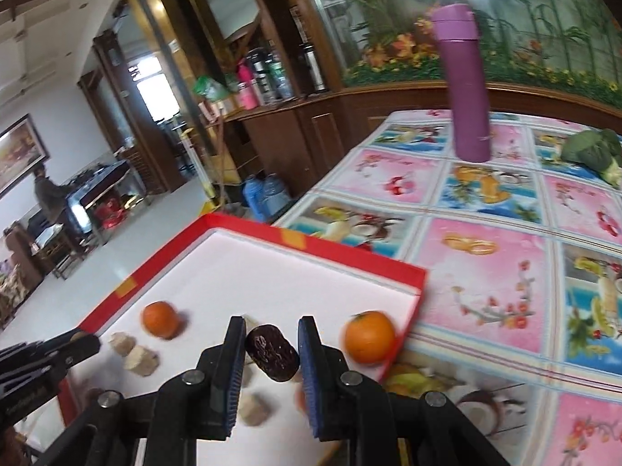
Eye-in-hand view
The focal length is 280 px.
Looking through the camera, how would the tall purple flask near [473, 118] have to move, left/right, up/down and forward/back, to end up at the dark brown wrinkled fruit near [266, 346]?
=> 27.5 centimeters to the left, 22.4 centimeters down and 14.8 centimeters back
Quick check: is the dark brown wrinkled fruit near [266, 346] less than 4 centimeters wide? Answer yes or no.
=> yes
